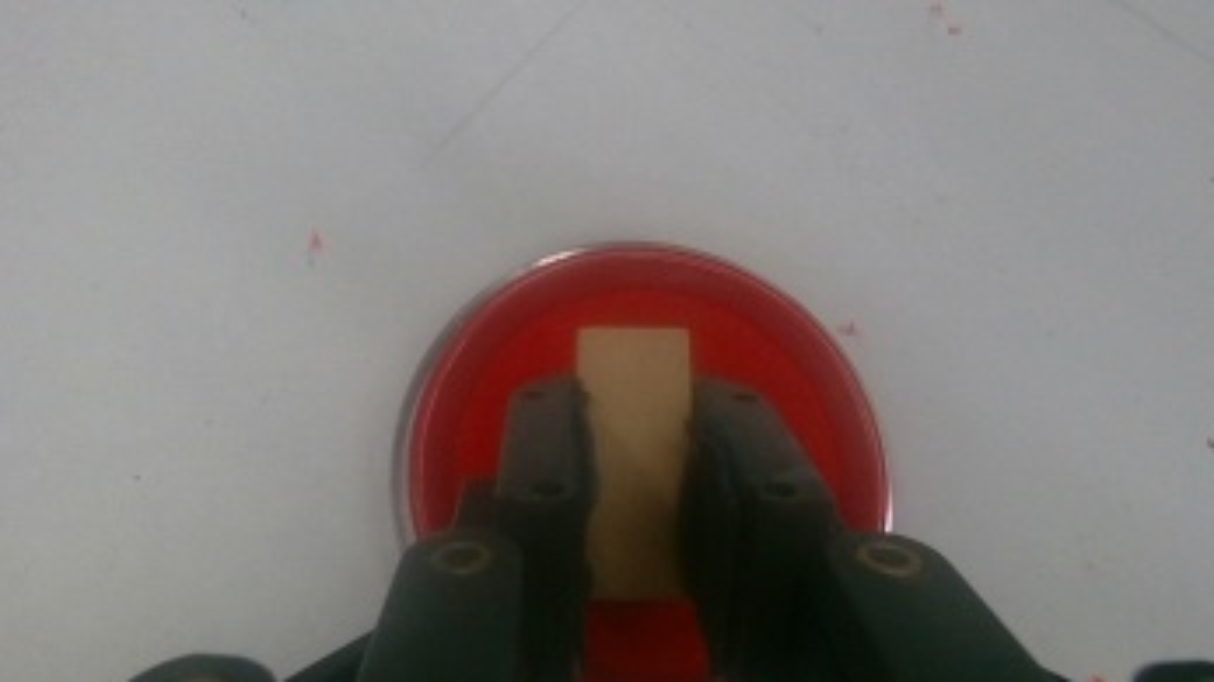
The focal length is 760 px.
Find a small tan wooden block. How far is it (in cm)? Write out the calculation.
Location: (634, 375)
Endpoints: (634, 330), (634, 596)
Apparent size = 596 - 330 = 266 px
Physical size ≈ 3.4 cm
Depth = focal length × physical size / apparent size = 760 × 3.4 / 266 = 9.7 cm
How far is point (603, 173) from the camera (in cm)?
14.9
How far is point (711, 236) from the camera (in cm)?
14.8
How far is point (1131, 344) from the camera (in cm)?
15.1
